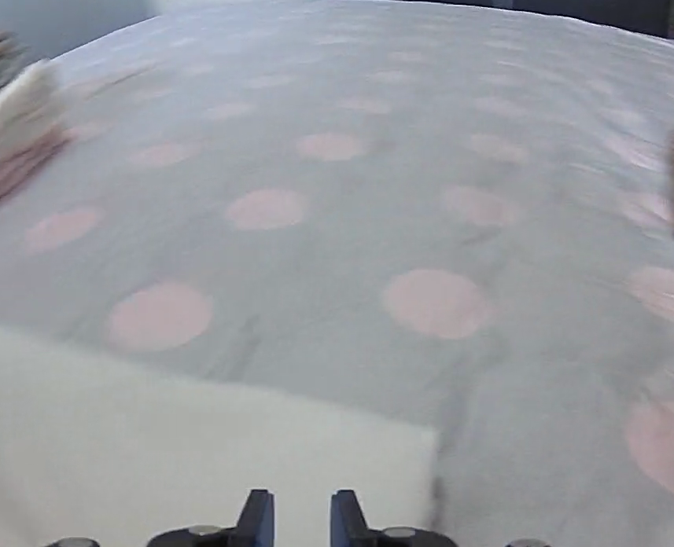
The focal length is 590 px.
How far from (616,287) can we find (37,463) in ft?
1.28

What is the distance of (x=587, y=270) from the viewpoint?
1.366 feet

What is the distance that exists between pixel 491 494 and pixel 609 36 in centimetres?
134.9

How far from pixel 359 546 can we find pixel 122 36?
152.6cm

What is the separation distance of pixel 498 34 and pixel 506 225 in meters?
0.85

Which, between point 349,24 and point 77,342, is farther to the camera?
point 349,24

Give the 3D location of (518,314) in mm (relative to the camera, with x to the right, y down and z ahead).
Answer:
(118, 24, 372)

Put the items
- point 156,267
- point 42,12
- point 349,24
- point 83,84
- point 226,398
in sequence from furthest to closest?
point 42,12
point 349,24
point 83,84
point 156,267
point 226,398

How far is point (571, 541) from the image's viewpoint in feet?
0.77

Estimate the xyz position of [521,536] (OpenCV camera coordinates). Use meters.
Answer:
(0.086, 0.116, 0.239)

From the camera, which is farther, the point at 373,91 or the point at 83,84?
the point at 83,84

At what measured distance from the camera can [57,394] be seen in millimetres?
299

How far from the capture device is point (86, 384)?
304 millimetres

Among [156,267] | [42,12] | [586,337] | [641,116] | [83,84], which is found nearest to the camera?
[586,337]

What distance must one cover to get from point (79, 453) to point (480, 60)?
90.1 centimetres

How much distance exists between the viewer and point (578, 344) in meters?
0.35

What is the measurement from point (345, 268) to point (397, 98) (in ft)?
1.35

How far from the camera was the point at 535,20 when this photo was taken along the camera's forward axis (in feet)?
4.38

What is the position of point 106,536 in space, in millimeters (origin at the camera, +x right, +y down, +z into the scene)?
(-102, 113, 226)

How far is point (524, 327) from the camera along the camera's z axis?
0.36m

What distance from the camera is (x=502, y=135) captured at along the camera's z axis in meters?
0.64

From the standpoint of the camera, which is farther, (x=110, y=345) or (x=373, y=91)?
(x=373, y=91)

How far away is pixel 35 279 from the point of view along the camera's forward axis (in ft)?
1.40
